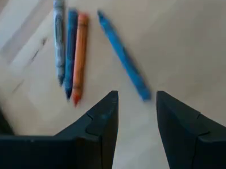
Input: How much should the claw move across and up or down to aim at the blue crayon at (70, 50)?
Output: Go 61 mm left and 11 mm up.
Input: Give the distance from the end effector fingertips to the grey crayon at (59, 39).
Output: 118 mm in a straight line.
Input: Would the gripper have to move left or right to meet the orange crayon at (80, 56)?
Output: Hmm, left.
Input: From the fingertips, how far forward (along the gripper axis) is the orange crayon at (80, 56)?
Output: Approx. 75 mm.
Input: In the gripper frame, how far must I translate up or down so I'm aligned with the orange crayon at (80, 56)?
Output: Just 6 mm up.
